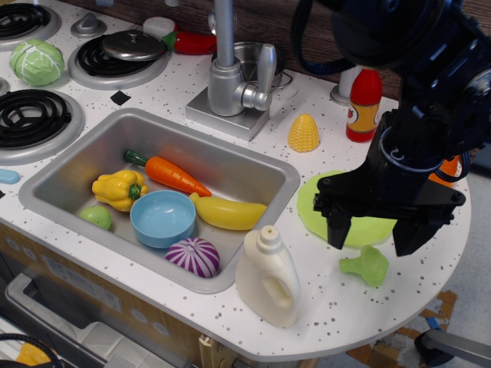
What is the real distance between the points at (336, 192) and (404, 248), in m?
0.083
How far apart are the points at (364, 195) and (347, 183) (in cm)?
1.5
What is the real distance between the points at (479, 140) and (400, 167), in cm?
4.7
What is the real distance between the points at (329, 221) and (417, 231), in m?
0.064
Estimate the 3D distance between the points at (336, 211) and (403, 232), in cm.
7.2
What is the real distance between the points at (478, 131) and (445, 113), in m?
0.023
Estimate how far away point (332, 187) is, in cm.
32.3
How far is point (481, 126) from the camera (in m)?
0.260
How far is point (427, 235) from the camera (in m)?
0.341
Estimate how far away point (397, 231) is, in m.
0.377
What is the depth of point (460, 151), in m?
0.273
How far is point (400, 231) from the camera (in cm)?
37.2
